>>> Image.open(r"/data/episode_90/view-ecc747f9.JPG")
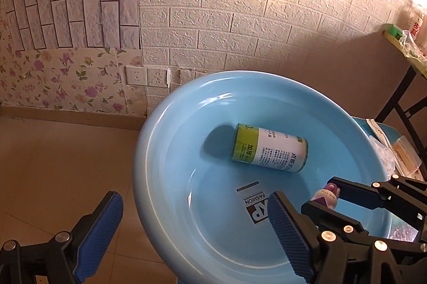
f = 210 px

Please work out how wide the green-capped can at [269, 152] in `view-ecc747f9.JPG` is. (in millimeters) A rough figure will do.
Around 46 mm.

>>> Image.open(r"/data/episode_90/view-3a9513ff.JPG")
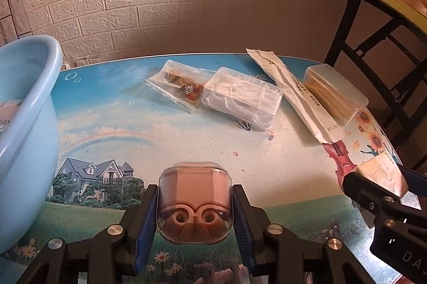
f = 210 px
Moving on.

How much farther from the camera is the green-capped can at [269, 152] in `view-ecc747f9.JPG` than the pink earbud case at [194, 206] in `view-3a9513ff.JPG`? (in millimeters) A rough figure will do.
132 mm.

